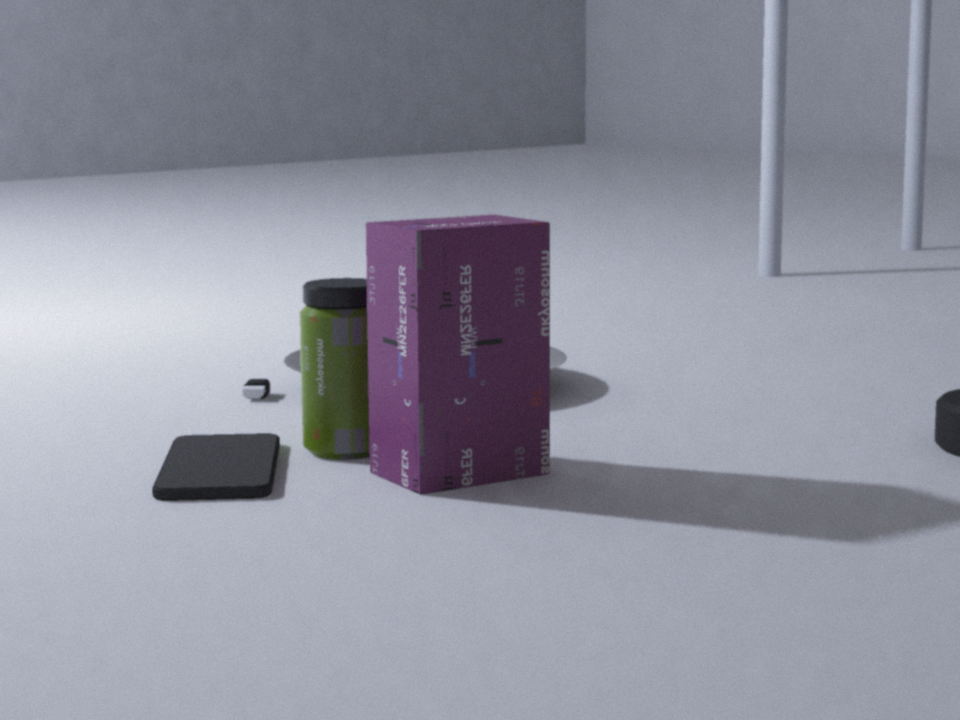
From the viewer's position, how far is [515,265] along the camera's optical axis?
1.052 m

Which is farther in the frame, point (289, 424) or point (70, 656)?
point (289, 424)

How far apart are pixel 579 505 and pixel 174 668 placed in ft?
1.111

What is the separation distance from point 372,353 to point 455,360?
0.066 metres

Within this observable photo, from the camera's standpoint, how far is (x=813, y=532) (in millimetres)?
953

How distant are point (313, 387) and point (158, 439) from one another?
0.477ft

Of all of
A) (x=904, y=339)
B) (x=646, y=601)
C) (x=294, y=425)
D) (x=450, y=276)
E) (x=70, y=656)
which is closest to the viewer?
(x=70, y=656)

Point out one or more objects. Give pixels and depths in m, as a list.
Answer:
- box (458, 350): 1.039 m
- jar (335, 368): 1.117 m

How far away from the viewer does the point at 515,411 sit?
3.506 feet

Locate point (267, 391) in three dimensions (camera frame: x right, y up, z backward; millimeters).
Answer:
(-172, -26, -1343)

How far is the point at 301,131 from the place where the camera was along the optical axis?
455.6cm

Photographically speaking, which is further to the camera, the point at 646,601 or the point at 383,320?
the point at 383,320

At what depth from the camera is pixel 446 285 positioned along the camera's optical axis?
1.027m

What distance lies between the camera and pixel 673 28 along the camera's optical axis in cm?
520.8

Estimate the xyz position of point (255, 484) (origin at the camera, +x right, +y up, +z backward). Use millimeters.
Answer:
(-141, -78, -1036)

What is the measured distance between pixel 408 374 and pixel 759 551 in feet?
0.828

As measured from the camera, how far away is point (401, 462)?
1.056 metres

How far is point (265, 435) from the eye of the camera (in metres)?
1.173
